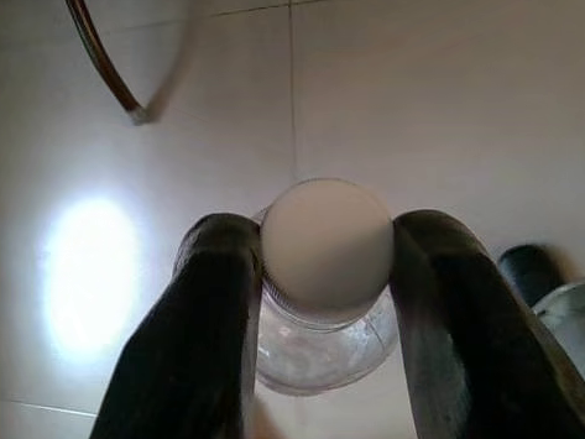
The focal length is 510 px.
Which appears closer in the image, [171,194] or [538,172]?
[538,172]

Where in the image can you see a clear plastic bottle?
(319, 348)

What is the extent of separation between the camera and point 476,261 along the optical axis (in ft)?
0.25

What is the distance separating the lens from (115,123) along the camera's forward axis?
0.74 metres

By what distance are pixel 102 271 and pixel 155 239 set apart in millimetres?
111

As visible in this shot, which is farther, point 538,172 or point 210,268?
point 538,172

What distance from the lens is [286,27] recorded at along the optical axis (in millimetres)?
649

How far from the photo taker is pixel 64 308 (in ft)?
2.62

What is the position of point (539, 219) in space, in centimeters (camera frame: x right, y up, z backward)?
(28.1, 0.0, -57.5)

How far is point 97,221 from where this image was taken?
30.02 inches

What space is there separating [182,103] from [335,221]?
0.65 metres

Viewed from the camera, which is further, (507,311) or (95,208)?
(95,208)

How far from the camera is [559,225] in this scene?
22.46 inches

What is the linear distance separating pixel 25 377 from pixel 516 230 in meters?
0.78

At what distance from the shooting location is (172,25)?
27.58 inches

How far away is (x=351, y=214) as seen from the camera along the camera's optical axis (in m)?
0.09

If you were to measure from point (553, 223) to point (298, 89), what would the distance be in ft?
1.13

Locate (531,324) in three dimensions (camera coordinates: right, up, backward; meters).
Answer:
(0.030, -0.013, -0.064)
